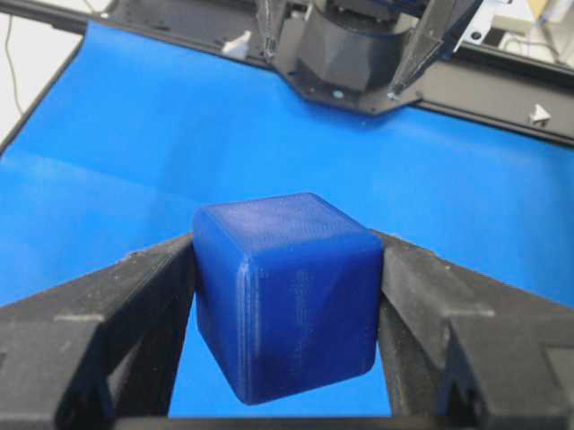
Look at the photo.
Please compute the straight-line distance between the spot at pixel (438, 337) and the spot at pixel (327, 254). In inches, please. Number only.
1.5
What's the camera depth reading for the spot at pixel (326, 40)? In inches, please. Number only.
26.1
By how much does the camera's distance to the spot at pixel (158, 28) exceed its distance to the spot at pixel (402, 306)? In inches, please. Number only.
24.2
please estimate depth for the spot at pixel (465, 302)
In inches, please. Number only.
3.8
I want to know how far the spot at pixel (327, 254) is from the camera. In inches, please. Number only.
5.1
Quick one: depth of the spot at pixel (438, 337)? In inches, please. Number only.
3.8
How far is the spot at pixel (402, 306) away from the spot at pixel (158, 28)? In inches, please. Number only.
27.2
